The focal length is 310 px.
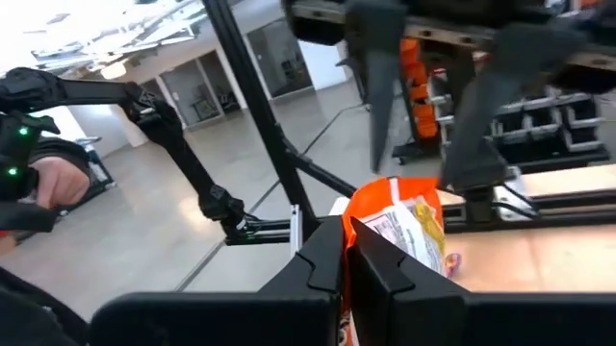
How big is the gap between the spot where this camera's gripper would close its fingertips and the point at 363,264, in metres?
0.033

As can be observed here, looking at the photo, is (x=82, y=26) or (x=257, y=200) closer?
(x=257, y=200)

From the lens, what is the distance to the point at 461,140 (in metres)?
0.149

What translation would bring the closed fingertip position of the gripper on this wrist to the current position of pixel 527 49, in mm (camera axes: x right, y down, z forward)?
(86, -74, 26)

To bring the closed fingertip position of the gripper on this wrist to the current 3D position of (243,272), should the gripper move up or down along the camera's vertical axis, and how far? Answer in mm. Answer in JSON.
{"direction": "down", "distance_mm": 682}

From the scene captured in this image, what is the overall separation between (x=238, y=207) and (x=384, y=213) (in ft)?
2.543

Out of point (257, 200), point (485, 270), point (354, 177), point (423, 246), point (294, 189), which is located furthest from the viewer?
point (257, 200)

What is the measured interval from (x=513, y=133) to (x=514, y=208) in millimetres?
1697

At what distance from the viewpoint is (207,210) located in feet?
2.725

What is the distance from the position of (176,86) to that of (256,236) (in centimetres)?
545.4

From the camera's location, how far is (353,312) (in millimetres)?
87

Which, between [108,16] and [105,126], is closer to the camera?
[108,16]

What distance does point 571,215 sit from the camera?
0.519m

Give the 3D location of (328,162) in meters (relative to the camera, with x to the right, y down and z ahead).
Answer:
(0.214, -0.134, 3.425)

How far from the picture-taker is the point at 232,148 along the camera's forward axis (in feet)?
17.050

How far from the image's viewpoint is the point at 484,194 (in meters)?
0.560

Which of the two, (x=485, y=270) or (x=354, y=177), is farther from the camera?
(x=354, y=177)

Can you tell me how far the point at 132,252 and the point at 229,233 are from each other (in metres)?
2.879

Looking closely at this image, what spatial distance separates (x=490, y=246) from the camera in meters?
0.544

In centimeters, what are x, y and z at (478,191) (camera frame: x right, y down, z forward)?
(30.8, 3.0, 56.1)

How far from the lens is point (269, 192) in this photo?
3.297 metres

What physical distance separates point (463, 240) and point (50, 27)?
228.07 inches

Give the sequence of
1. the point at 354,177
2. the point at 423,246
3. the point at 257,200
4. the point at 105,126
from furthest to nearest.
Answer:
the point at 105,126 > the point at 257,200 > the point at 354,177 > the point at 423,246

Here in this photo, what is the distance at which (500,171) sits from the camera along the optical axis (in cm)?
41.9

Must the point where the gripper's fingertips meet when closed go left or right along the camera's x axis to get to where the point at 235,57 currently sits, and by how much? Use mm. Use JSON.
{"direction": "left", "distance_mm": 150}

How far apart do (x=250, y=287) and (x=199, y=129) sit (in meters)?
4.556

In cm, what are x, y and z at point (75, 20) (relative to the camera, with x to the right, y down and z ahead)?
(-333.0, -220.4, 438.5)
